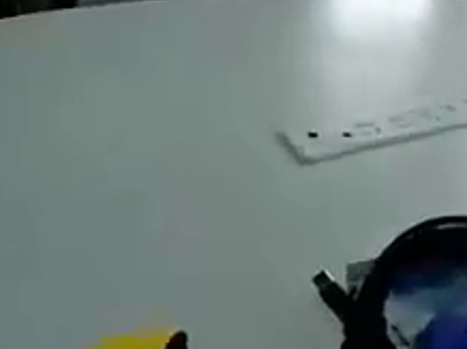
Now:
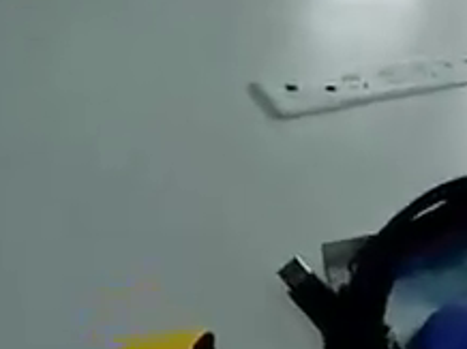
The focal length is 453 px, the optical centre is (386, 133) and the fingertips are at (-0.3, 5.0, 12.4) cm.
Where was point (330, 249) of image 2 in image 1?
[353, 267]
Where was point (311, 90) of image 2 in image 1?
[329, 137]
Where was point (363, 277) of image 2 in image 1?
[368, 289]
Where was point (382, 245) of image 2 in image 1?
[380, 267]
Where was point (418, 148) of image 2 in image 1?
[423, 184]
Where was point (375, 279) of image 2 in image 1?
[377, 291]
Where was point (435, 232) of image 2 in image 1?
[419, 259]
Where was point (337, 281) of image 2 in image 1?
[357, 290]
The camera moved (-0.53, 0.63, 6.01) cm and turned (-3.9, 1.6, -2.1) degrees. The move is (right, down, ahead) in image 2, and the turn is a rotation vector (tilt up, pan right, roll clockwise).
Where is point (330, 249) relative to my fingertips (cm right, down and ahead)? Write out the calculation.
Match in image 1: (353, 267)
Lens distortion: too large to triangulate
Depth by eye ≈ 21.0 cm
Right of the camera = (x − centre x) × depth / focal length = (330 − 386) × 21.0 / 453 = -2.6 cm
Down from the camera = (y − centre y) × depth / focal length = (249 − 133) × 21.0 / 453 = 5.4 cm
From the fingertips = (right, down, depth) − fingertips = (-2.6, 5.4, 21.0) − (-0.3, 5.0, 12.4) = (-2.3, 0.4, 8.6) cm
Between the fingers? no
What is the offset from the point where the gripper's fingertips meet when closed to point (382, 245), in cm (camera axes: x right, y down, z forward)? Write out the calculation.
Match in image 1: (380, 267)
Lens distortion: too large to triangulate
Depth by eye ≈ 14.2 cm
Right of the camera = (x − centre x) × depth / focal length = (382 − 386) × 14.2 / 453 = -0.1 cm
Down from the camera = (y − centre y) × depth / focal length = (245 − 133) × 14.2 / 453 = 3.5 cm
From the fingertips = (right, down, depth) − fingertips = (-0.1, 3.5, 14.2) − (-0.3, 5.0, 12.4) = (0.2, -1.5, 1.8) cm
Between the fingers? no
